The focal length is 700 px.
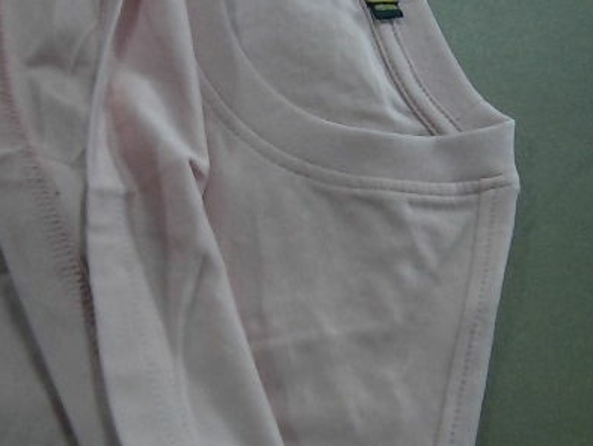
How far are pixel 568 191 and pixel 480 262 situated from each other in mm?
40

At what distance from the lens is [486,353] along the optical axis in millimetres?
211

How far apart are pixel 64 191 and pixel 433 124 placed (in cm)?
12.2

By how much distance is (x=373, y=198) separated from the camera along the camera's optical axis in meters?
0.226

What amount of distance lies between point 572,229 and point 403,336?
66mm

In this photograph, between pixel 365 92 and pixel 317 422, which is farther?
pixel 365 92

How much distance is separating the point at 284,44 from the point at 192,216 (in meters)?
0.074

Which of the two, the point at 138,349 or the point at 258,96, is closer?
the point at 138,349

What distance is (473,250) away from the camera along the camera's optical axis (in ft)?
0.723

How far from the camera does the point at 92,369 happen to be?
0.200m

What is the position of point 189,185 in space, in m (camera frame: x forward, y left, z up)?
(0.216, 0.033, 0.012)

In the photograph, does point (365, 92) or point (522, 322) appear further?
point (365, 92)

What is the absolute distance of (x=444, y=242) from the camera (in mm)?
221

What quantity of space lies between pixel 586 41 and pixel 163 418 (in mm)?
191

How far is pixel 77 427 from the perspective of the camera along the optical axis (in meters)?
0.197

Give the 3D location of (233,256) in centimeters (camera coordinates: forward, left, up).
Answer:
(22.2, 2.0, -1.0)

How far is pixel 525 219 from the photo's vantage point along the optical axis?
0.224 meters

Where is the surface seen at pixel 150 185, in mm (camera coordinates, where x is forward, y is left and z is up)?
(218, 45, 12)

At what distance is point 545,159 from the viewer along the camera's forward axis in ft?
0.759

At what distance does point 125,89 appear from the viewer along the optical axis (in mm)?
231

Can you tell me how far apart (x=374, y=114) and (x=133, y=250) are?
0.300 ft
